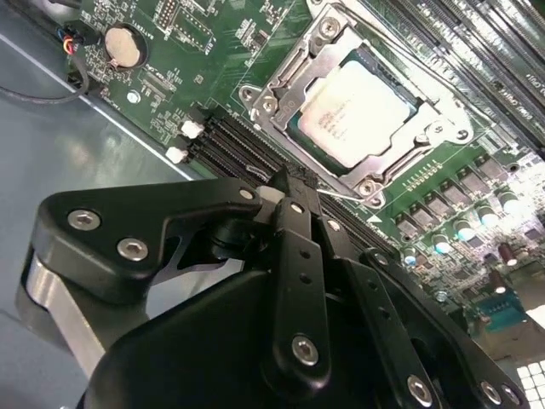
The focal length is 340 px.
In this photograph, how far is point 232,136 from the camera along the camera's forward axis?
0.19 meters

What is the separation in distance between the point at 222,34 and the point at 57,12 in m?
0.11

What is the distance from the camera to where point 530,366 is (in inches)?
7.25

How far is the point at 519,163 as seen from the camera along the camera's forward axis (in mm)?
164

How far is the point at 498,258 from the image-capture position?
0.20 m

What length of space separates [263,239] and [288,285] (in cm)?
3.6

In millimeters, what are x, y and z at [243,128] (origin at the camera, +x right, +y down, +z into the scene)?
(-15, -42, 189)

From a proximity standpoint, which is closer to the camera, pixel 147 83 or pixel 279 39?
pixel 279 39

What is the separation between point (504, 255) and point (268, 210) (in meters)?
0.15

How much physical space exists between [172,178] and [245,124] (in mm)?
55

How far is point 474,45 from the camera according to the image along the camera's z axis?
0.14 metres

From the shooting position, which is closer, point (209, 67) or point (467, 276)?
point (209, 67)

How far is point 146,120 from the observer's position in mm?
203

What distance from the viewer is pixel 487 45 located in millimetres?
140

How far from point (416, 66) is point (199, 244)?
12.4cm

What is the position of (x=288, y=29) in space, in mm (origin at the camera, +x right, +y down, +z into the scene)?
(8, -81, 157)

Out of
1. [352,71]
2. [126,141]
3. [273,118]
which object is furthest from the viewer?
[126,141]

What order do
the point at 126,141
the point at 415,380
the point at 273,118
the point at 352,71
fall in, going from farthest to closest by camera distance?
the point at 126,141
the point at 273,118
the point at 352,71
the point at 415,380

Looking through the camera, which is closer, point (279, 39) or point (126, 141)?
point (279, 39)

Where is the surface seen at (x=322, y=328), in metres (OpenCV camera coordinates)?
(0.011, 0.026, 0.069)

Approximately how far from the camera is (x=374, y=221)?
0.666ft

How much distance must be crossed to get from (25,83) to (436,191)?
230mm

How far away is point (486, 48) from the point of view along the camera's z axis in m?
0.14
